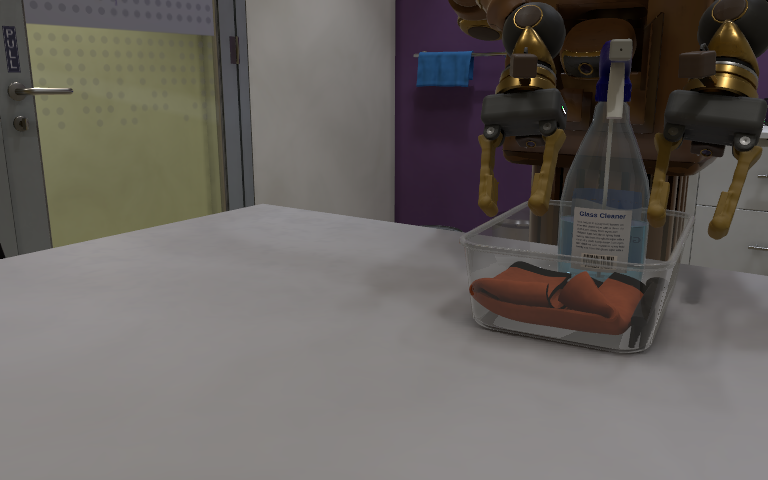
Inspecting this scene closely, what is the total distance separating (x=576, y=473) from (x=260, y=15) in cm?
251.2

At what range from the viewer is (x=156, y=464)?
387mm

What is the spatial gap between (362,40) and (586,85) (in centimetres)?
223.1

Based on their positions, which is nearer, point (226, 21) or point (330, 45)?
point (226, 21)

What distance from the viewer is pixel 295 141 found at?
2865 millimetres

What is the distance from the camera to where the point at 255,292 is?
69.8 centimetres

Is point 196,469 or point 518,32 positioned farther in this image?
point 518,32

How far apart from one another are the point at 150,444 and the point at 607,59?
1.694ft

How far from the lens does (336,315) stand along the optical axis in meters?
0.630

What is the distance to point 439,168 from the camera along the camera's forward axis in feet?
11.075

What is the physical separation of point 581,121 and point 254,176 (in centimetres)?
181.2

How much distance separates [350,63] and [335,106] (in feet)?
0.739

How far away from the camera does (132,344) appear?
22.10 inches

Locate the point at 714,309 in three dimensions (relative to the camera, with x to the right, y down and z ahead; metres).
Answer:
(0.320, 0.067, 0.647)

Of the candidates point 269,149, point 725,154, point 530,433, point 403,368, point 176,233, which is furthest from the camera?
point 269,149

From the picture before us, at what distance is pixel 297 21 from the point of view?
277.7cm

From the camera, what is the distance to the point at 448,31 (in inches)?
126.01

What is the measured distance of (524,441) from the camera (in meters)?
0.412

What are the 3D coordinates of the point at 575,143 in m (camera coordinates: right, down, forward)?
(0.318, -0.160, 1.109)

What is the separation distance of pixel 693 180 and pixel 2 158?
7.159 feet

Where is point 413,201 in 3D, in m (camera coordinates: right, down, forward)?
(0.155, -0.202, 3.503)

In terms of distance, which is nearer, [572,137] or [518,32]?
[518,32]

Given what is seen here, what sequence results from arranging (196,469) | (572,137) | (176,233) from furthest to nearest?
(572,137), (176,233), (196,469)
